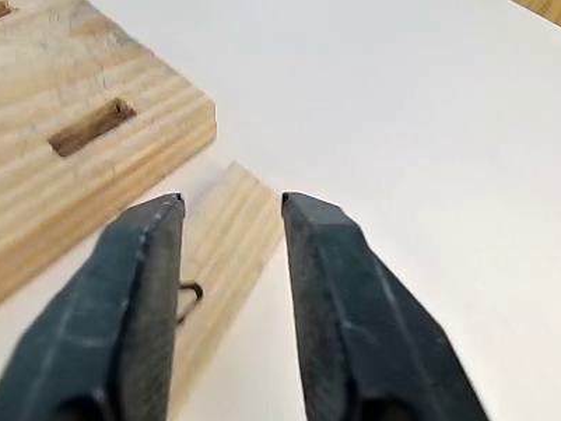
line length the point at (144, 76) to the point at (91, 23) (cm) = 4.6
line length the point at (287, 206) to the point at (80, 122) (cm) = 11.6
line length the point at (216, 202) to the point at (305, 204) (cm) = 8.8
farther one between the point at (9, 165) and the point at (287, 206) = point at (9, 165)
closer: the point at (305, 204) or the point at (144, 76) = point at (305, 204)
